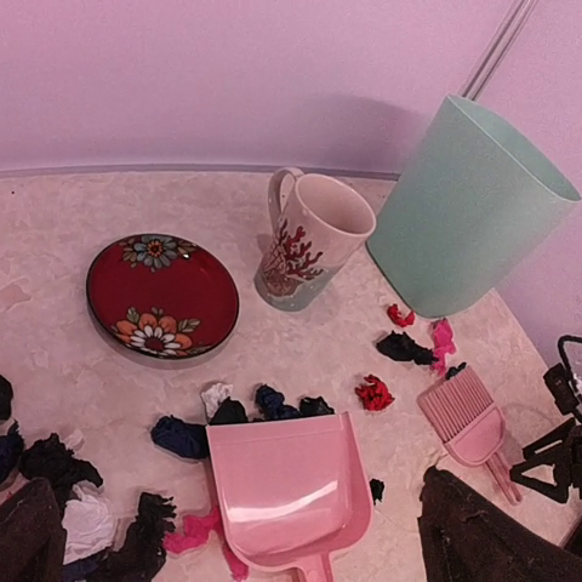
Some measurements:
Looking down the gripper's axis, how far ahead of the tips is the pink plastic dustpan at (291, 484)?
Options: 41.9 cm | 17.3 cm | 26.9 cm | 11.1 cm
17.3 cm
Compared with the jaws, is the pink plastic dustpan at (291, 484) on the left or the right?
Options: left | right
right
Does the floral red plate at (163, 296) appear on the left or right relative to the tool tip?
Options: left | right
left
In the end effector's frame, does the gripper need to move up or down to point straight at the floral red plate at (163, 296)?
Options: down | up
down
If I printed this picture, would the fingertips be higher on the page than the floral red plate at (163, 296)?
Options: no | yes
no
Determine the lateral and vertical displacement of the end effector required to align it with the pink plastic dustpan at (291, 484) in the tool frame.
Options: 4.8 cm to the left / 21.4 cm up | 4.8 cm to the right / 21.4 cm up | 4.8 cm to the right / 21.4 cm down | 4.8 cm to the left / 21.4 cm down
4.8 cm to the right / 21.4 cm down
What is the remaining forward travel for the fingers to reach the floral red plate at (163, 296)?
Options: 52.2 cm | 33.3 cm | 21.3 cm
33.3 cm
